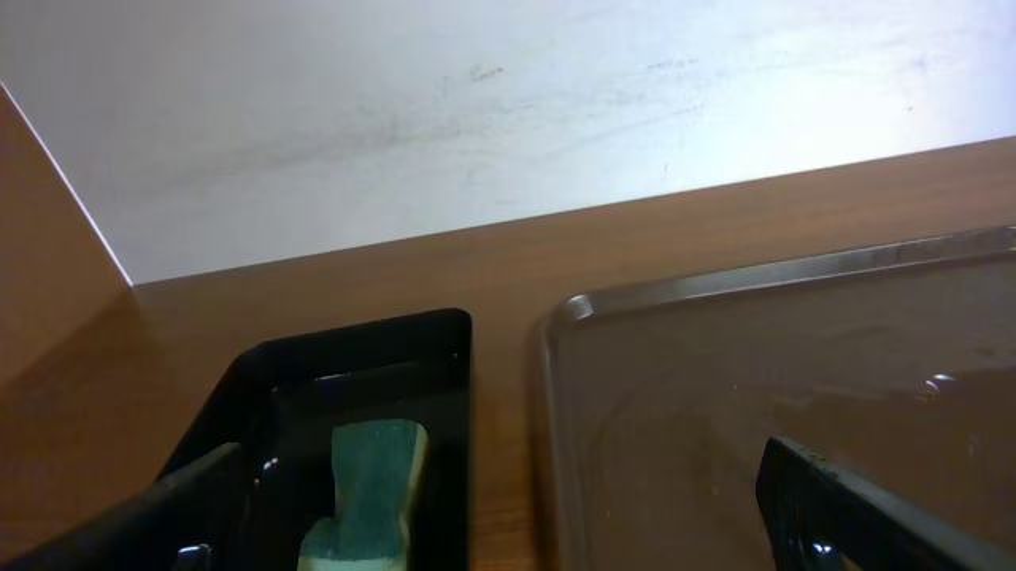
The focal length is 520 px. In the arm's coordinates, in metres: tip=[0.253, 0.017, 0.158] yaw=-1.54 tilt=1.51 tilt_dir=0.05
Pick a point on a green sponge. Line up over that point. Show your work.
Green sponge: pixel (357, 541)
Spot straight below the gripper: below the image
Offset right in the image ≈ -0.098 m
Offset up in the image ≈ 0.087 m
Image right, in the arm's axes = (cos(yaw), sin(yaw)) = (cos(-1.54), sin(-1.54)) = (0.031, -1.000)
Image up, in the arm's axes = (-sin(yaw), cos(yaw)) = (1.000, 0.031)
Move = offset right × image right + offset up × image up = -0.098 × (0.031, -1.000) + 0.087 × (1.000, 0.031) = (0.084, 0.101) m
Target = tip + move = (0.253, 0.017) + (0.084, 0.101) = (0.337, 0.118) m
Distance to move = √(0.084² + 0.101²) = 0.131 m
Already lined up (within 0.02 m)? 0.131 ≥ 0.02, so no
